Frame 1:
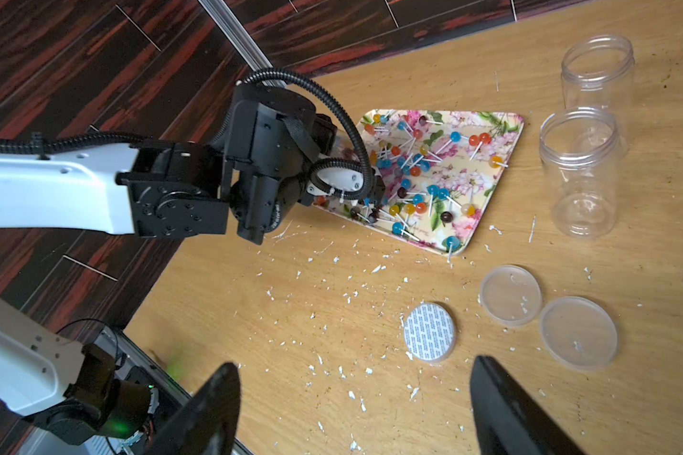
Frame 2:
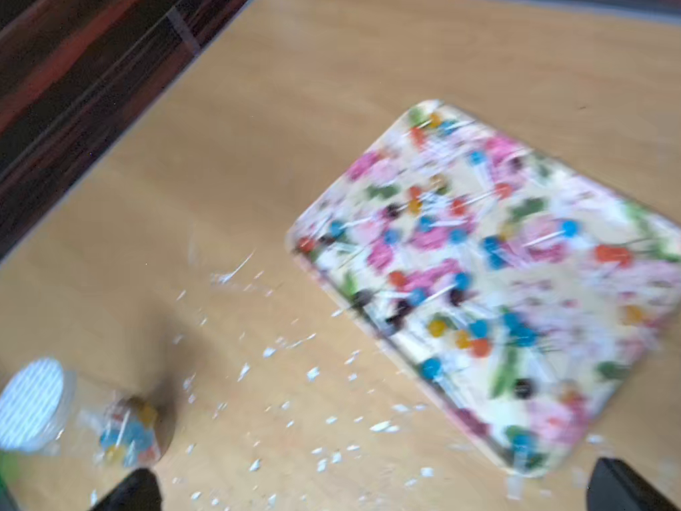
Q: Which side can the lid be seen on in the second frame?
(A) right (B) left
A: (B)
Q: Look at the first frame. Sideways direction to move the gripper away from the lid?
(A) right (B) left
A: (B)
